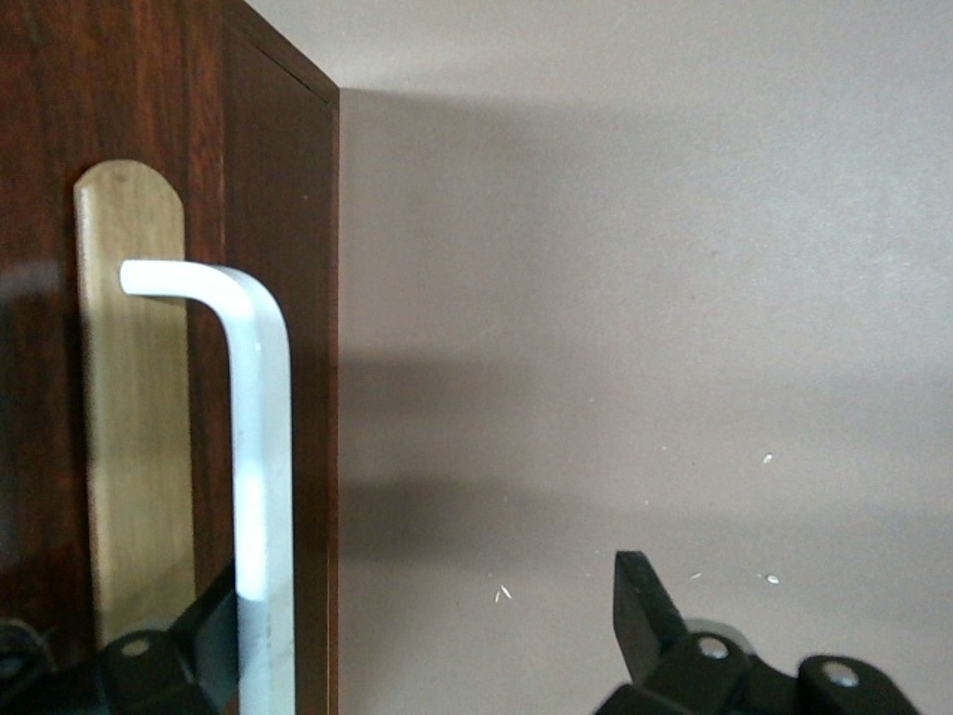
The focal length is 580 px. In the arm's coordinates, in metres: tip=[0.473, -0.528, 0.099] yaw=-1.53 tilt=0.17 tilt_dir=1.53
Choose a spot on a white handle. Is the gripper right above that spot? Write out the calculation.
White handle: at (243, 304)
Spot straight below the gripper: (498, 479)
Offset right in the picture ~ -0.029 m
Offset up in the picture ~ 0.078 m
Picture right, in the arm's axes = (cos(yaw), sin(yaw)) = (cos(-1.53), sin(-1.53)) = (0.041, -0.999)
Picture up, in the arm's axes = (-sin(yaw), cos(yaw)) = (0.999, 0.041)
Move = offset right * picture right + offset up * picture up = -0.029 * (0.041, -0.999) + 0.078 * (0.999, 0.041) = (0.077, 0.032) m
New position = tip + move = (0.473, -0.528) + (0.077, 0.032) = (0.550, -0.496) m
Length of the move = sqrt(0.077**2 + 0.032**2) = 0.083 m
Lined up (within 0.02 m)? 0.083 >= 0.02, so no
